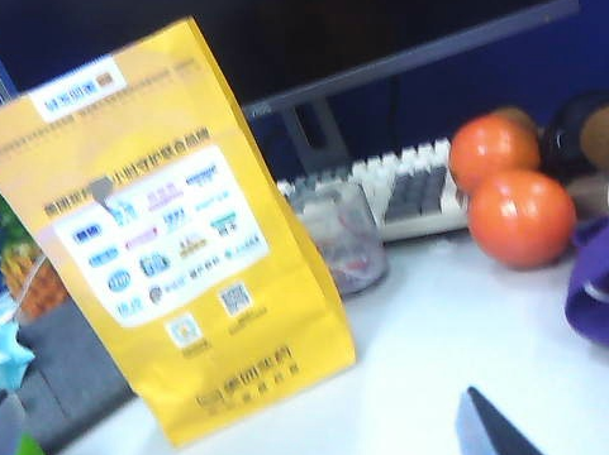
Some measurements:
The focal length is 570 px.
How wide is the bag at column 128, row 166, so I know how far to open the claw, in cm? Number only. 15.6
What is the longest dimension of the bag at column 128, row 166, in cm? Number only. 27.2
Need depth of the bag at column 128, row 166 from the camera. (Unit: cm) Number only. 36.5
